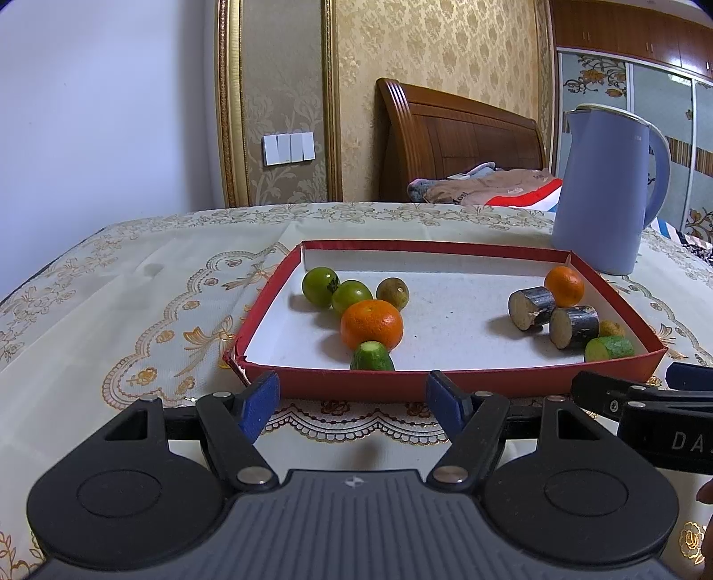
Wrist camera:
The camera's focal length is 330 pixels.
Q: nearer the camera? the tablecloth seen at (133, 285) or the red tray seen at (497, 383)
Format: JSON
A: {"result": "red tray"}
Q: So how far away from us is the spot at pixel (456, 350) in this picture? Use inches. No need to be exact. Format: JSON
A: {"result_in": 10}
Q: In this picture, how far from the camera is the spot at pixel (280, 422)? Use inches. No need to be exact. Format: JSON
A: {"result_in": 7}
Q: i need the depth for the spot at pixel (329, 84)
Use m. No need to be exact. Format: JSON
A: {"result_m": 0.91}
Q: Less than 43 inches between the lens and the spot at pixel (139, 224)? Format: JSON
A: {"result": true}
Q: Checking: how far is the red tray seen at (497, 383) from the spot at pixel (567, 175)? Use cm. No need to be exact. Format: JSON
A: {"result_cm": 39}
